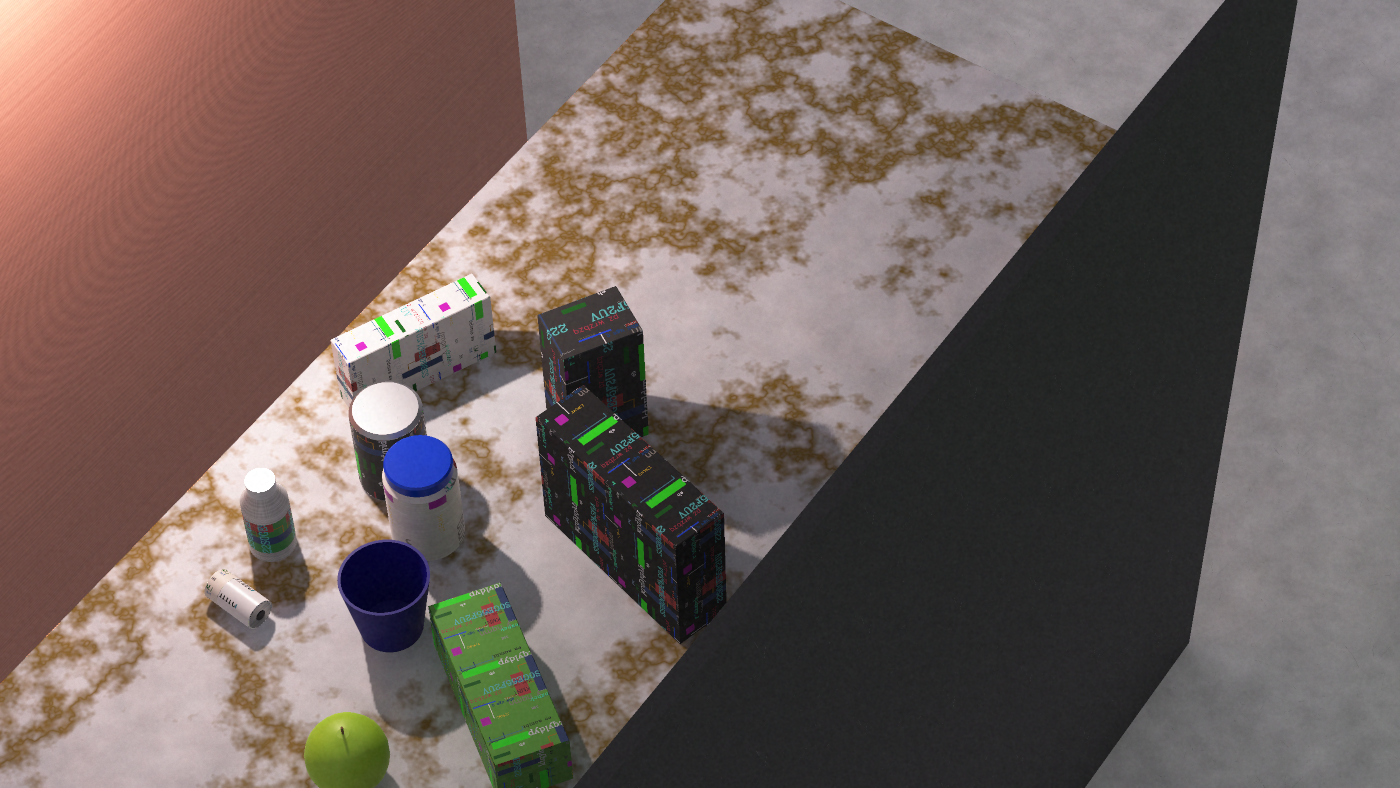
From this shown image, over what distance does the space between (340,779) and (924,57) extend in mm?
1138

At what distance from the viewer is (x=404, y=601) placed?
10.618ft

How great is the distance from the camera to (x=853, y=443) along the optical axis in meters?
3.352

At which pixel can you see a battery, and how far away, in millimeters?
(238,598), 3209 millimeters

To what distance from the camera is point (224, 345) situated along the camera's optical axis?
12.897 ft

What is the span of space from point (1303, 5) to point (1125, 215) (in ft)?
6.254

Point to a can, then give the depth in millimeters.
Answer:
(382, 428), 3238 millimeters

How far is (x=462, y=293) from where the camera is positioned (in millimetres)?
3367

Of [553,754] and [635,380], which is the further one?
[635,380]

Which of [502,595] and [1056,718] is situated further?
[1056,718]

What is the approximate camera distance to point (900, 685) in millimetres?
3227

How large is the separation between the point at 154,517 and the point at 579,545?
2.908 ft

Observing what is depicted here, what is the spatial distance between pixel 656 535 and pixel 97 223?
84.9cm

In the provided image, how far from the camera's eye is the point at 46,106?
3405mm

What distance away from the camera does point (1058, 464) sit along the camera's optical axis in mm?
3350

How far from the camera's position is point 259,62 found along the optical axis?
371.5 centimetres

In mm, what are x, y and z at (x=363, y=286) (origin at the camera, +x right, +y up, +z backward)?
(-427, 136, -4158)

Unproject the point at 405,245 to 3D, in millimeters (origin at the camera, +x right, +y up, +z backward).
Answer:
(-378, 190, -4204)

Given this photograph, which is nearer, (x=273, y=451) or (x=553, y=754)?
(x=553, y=754)
